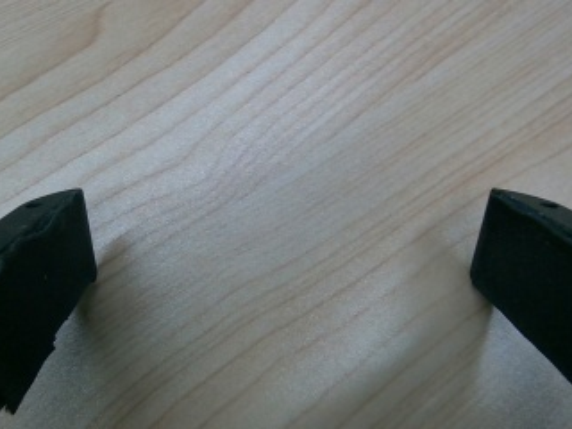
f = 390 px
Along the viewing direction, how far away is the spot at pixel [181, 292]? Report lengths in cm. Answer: 9.2
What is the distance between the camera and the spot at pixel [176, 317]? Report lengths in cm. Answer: 9.0
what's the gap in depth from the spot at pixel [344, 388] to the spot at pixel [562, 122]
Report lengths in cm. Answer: 3.2
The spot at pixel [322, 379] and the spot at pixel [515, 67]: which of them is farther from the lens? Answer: spot at pixel [515, 67]
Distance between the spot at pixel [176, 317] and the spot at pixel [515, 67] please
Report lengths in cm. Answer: 12.6
